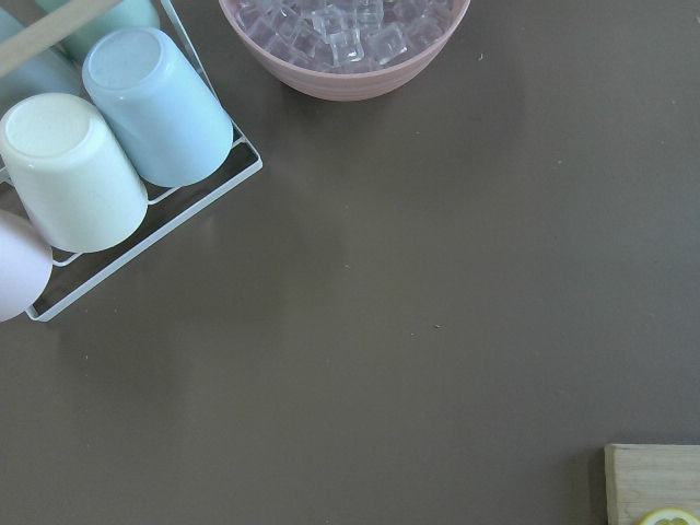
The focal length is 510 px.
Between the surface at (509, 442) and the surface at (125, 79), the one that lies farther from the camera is the surface at (509, 442).
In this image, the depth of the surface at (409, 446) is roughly 15.8 inches.
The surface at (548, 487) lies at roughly 15.5 inches from the camera.
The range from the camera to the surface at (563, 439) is 15.8 inches.
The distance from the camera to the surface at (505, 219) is 17.3 inches.
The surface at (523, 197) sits 17.5 inches from the camera.
